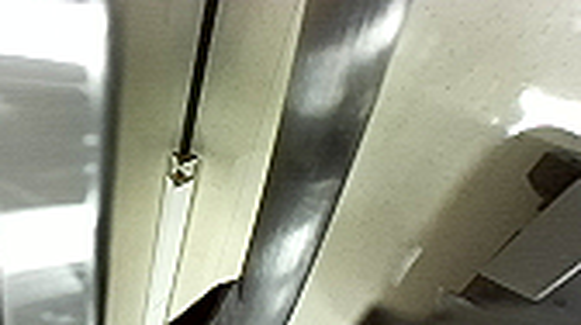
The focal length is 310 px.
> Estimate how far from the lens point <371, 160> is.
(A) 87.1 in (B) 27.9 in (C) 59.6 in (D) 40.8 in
B
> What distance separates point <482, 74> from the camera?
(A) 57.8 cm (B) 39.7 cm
A
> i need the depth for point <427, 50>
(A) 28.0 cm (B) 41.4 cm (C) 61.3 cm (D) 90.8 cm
C
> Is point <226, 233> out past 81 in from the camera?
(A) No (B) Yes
A
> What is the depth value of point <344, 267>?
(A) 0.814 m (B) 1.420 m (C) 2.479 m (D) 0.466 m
A
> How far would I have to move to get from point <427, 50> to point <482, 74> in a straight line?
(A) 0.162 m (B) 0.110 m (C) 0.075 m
B
